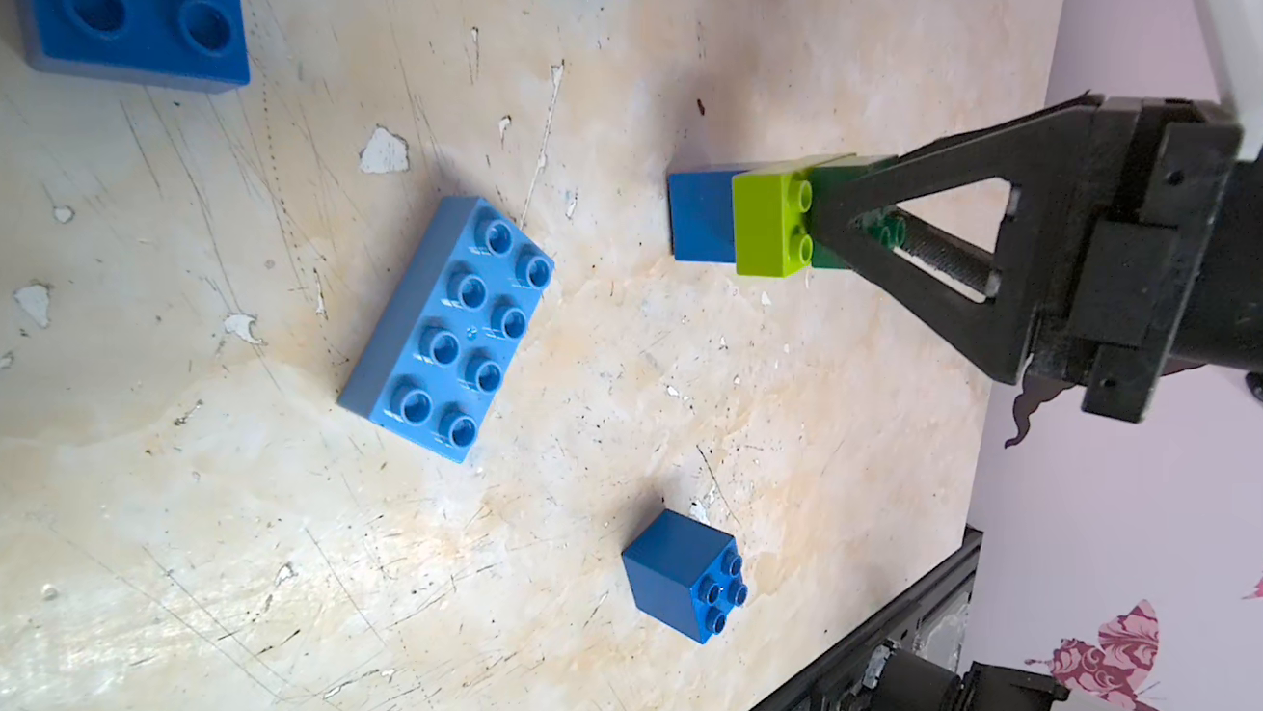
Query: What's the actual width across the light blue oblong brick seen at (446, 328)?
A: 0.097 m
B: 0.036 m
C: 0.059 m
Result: B: 0.036 m
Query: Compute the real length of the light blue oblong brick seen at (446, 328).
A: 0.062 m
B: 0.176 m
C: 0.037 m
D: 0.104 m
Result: A: 0.062 m
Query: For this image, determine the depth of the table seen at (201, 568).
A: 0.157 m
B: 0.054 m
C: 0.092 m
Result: A: 0.157 m
